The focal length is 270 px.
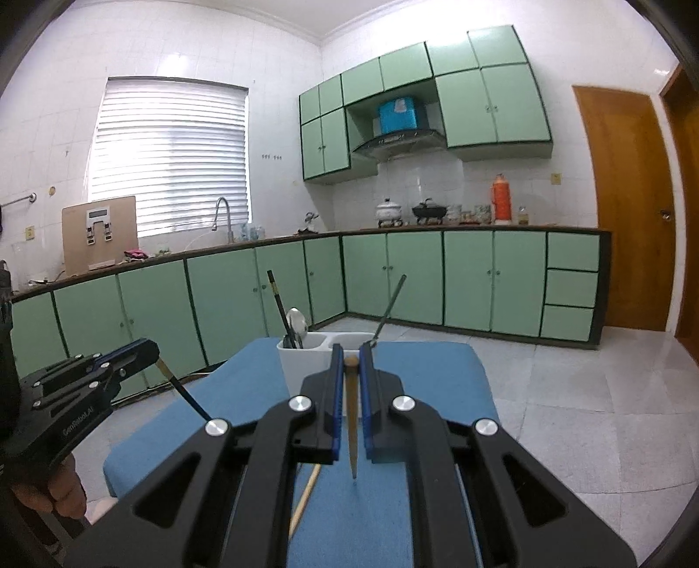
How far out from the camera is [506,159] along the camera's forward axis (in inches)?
68.64

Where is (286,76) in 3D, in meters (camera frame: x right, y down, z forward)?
(-0.725, -2.343, 2.245)

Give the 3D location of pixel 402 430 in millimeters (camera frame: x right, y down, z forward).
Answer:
(15, 42, 69)

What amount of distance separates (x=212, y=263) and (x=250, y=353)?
105.6cm

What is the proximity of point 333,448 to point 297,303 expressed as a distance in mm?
1990

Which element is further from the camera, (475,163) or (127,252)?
(475,163)

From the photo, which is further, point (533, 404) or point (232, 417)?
point (533, 404)

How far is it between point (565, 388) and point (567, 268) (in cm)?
72.8

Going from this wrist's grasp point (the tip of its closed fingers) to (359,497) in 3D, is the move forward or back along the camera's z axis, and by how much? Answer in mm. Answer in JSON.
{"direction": "forward", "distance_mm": 110}

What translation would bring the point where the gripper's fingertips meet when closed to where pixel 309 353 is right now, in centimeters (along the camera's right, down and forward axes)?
(-6.1, 5.8, 24.6)

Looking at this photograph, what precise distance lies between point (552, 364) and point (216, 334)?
2059mm

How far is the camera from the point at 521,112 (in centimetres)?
123.1

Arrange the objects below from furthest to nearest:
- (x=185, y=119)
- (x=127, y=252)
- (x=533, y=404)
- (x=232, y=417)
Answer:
(x=185, y=119) → (x=127, y=252) → (x=533, y=404) → (x=232, y=417)

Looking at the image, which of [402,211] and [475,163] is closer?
[475,163]

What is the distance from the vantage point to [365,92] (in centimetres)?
191.5

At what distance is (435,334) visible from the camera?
188.8cm

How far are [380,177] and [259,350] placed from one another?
2330 mm

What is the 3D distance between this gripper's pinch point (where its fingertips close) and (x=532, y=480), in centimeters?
9.9

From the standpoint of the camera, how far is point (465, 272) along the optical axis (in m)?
1.710

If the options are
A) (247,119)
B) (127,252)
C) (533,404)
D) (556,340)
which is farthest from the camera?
(247,119)

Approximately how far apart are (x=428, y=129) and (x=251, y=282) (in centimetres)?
166.7

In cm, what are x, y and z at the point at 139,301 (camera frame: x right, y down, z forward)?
(-115.8, 7.7, 112.2)

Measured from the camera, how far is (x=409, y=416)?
68 millimetres

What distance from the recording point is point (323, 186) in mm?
2836

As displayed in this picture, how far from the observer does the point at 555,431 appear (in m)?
0.742

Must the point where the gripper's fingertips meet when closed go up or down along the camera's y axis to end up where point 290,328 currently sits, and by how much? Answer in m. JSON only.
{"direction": "down", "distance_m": 0.032}

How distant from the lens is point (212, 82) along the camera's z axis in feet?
5.341
